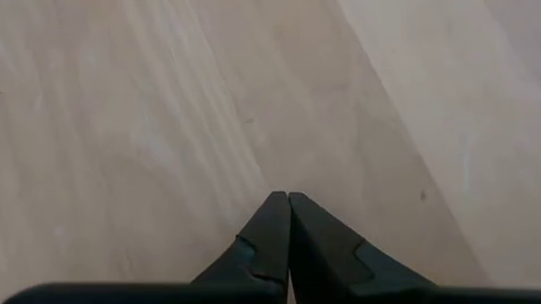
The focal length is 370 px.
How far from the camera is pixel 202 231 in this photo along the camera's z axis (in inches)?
4.51

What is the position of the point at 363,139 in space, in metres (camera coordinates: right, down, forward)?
(0.030, -0.004, 0.121)

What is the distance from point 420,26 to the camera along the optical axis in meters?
0.130

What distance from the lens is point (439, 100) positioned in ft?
0.409

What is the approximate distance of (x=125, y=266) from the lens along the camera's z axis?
0.368 feet

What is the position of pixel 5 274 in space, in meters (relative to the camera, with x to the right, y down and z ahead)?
(-0.082, 0.038, 0.110)

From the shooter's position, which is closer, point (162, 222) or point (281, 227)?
point (281, 227)

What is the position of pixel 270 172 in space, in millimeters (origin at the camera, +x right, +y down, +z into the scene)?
(0, 6, 118)

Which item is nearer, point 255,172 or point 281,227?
point 281,227

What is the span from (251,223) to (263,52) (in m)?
0.067

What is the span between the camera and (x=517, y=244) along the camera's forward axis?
4.59 inches

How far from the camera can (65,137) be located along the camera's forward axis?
0.119 meters

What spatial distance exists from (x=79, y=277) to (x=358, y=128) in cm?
10.0

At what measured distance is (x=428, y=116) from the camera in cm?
12.4

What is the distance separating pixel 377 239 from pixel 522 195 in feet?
0.160

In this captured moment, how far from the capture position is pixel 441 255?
115 mm

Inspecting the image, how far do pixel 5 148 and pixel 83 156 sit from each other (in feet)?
0.088

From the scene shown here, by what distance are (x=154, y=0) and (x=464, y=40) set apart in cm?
11.0

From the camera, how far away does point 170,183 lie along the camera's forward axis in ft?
0.384

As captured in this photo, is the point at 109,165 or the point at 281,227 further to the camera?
the point at 109,165
